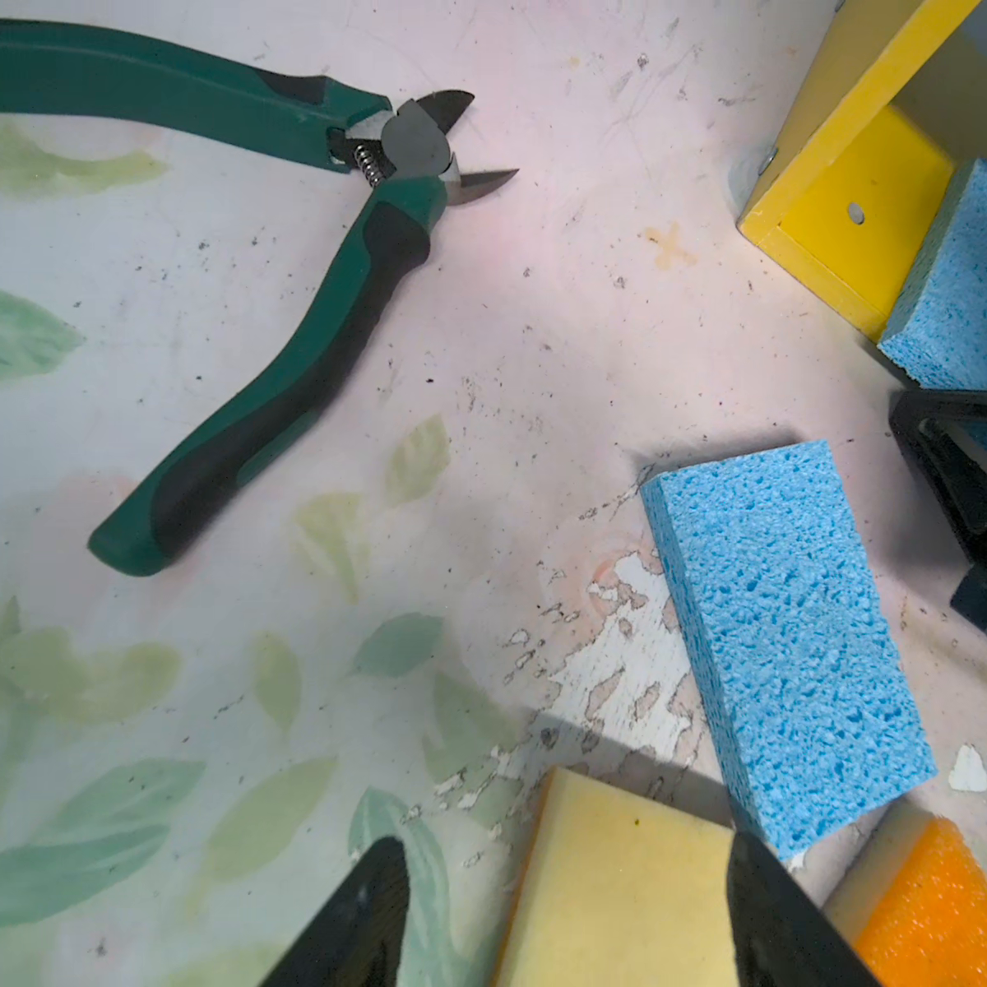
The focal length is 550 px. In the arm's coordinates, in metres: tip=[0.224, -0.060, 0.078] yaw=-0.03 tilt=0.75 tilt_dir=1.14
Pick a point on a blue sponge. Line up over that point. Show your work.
Blue sponge: at (821, 745)
Where the gripper would land: (470, 783)
Error right in the image: about 0.114 m
Error up in the image: about 0.005 m
Image right, in the arm's axes = (cos(yaw), sin(yaw)) = (cos(-0.03), sin(-0.03)) = (1.000, -0.030)
Image up, in the arm's axes = (-sin(yaw), cos(yaw)) = (0.030, 1.000)
Move = error right * image right + error up * image up = 0.114 * (1.000, -0.030) + 0.005 * (0.030, 1.000) = (0.114, 0.002) m
Target = tip + move = (0.224, -0.060) + (0.114, 0.002) = (0.338, -0.058) m
Length of the move = sqrt(0.114^2 + 0.002^2) = 0.114 m
Lined up to begin with (within 0.02 m)? 0.114 >= 0.02, so no
